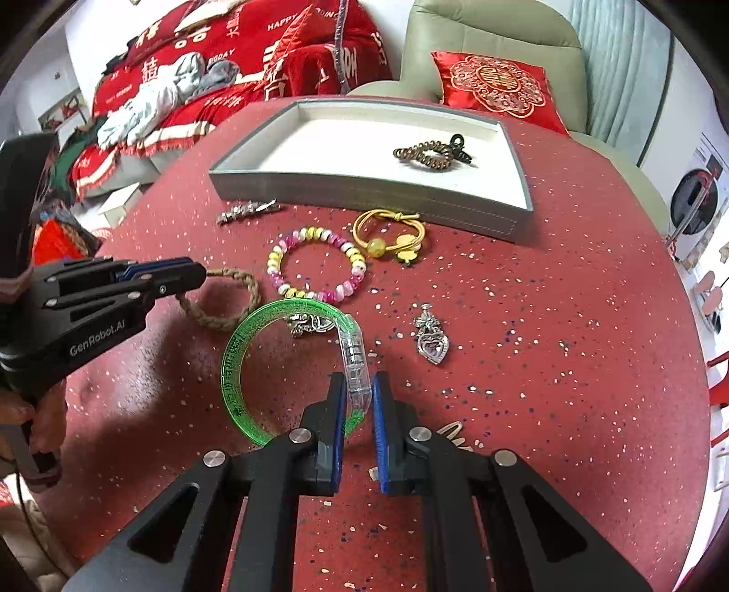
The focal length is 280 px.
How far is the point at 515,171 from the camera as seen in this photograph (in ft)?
0.698

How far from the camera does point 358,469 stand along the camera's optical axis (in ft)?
0.422

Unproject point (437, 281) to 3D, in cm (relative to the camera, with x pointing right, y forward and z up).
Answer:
(5.5, 18.5, 2.0)

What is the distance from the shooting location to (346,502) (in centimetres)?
12.0

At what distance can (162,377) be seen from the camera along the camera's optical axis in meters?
0.157

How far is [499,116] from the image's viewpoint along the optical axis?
1.196ft

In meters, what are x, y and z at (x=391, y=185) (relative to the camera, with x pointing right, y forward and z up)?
(0.026, 0.193, 0.094)

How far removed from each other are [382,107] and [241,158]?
200mm

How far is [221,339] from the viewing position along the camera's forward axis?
6.71 inches

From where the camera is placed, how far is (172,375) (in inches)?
6.22

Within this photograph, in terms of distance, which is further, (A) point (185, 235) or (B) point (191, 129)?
(B) point (191, 129)

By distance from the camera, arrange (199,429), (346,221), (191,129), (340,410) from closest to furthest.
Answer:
(340,410) < (199,429) < (346,221) < (191,129)

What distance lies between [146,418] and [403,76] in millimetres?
1227

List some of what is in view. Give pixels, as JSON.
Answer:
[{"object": "green bangle", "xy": [237, 360]}, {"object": "cream clip", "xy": [454, 433]}]

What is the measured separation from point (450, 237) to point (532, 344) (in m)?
0.102

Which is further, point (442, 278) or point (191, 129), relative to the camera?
point (191, 129)

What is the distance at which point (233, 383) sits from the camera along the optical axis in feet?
0.420

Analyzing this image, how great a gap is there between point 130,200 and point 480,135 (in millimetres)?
1617
